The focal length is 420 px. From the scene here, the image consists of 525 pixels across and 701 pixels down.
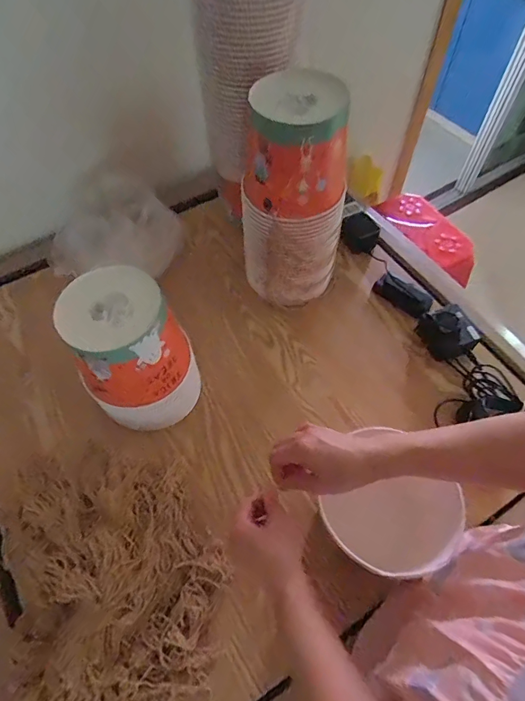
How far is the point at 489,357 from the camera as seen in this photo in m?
0.706

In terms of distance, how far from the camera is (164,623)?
49.0 centimetres

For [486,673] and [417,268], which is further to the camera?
[417,268]

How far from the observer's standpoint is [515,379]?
0.674 meters

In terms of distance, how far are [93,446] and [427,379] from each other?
21.44 inches

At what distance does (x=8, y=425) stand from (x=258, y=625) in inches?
18.51

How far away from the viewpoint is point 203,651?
49.5cm

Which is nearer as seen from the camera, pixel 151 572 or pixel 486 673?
pixel 486 673

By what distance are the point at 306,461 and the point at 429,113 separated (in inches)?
100.46

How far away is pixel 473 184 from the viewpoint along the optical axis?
2.094m

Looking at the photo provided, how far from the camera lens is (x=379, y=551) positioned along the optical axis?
0.558m

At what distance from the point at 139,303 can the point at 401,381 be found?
443 mm

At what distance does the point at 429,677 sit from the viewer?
29.8 centimetres

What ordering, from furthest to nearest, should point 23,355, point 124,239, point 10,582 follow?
point 124,239, point 23,355, point 10,582

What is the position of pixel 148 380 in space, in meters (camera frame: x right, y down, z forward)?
(-0.153, 0.040, 0.561)

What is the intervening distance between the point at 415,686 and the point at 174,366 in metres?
0.413

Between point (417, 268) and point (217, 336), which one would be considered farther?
point (417, 268)

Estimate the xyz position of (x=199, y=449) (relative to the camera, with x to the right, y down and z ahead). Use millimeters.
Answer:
(-98, 153, 645)

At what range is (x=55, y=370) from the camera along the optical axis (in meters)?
0.707

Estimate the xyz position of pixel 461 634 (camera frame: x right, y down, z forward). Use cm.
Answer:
(14.5, 20.7, 30.5)

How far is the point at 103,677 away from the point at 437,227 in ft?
3.748

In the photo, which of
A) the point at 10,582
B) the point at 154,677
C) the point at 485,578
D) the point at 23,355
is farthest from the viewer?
the point at 23,355

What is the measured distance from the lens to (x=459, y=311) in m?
0.726
